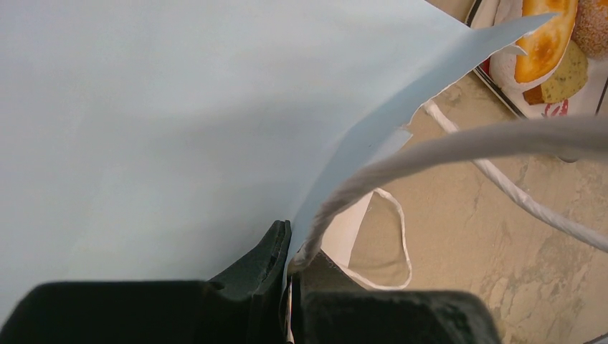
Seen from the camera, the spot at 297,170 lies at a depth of 261 millimetres.
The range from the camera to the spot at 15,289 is 193 millimetres.
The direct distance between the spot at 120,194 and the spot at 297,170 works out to 131 millimetres.
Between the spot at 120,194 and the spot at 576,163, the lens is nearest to the spot at 120,194.
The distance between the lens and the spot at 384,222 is 313 millimetres.
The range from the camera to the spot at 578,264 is 453 millimetres.
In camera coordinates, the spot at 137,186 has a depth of 215 millimetres.
